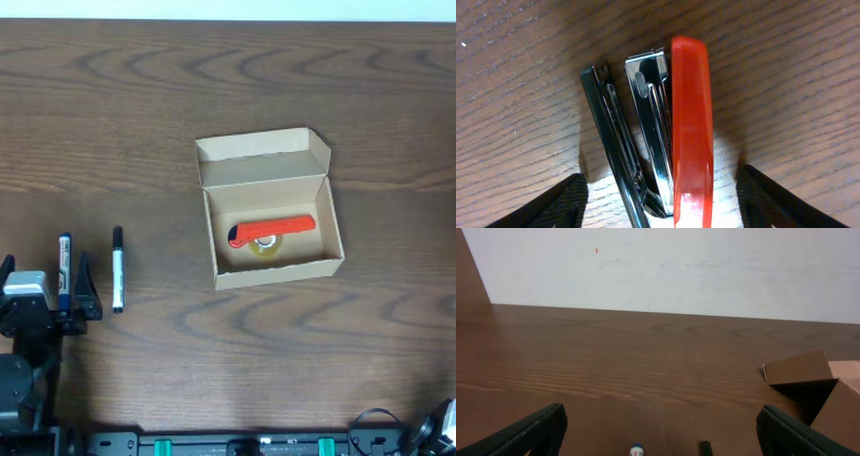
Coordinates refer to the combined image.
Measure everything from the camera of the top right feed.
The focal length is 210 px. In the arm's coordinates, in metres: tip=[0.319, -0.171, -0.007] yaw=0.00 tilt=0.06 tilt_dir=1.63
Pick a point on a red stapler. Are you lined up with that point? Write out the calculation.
Red stapler: pixel (690, 114)
Going straight down, the gripper lands at: (655, 188)
Offset right in the picture ≈ 0.011 m
Offset up in the picture ≈ 0.043 m
Picture right, in the arm's axes = (cos(yaw), sin(yaw)) = (cos(0.00), sin(0.00)) = (1.000, 0.000)
Picture up, in the arm's axes = (-sin(yaw), cos(yaw)) = (0.000, 1.000)
Move = offset right × picture right + offset up × picture up = 0.011 × (1.000, 0.000) + 0.043 × (0.000, 1.000) = (0.011, 0.043) m
Goal = tip + move = (0.319, -0.171) + (0.011, 0.043) = (0.330, -0.128) m
Distance to move = √(0.011² + 0.043²) = 0.044 m
Lined up (within 0.02 m)? 0.044 ≥ 0.02, so no
